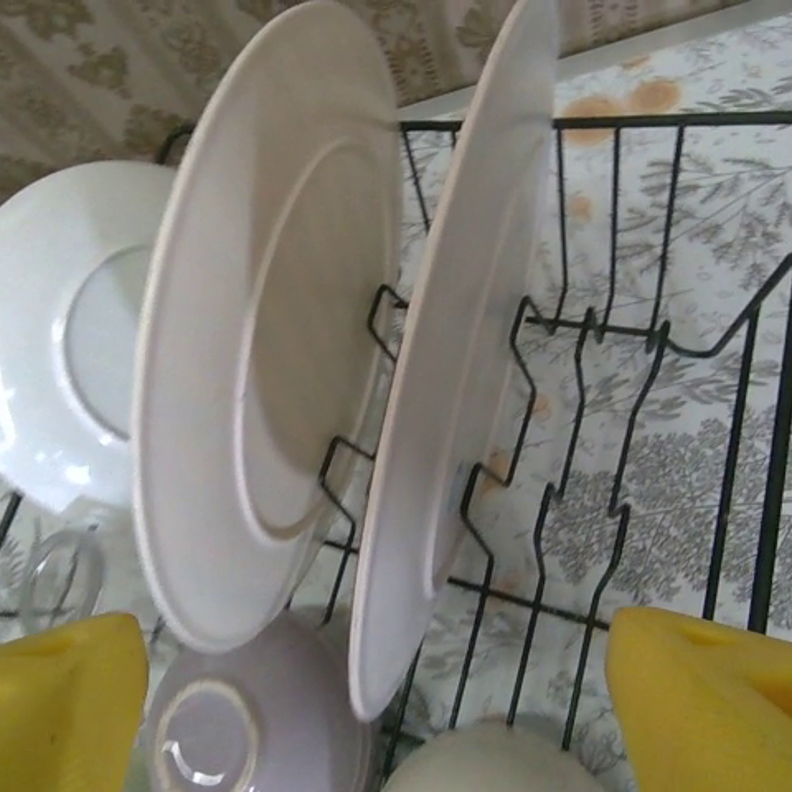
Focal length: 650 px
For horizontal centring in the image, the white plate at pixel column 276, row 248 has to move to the right.
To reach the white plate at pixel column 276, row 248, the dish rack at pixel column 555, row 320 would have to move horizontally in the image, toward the left.
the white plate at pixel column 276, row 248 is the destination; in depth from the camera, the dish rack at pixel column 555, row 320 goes closer
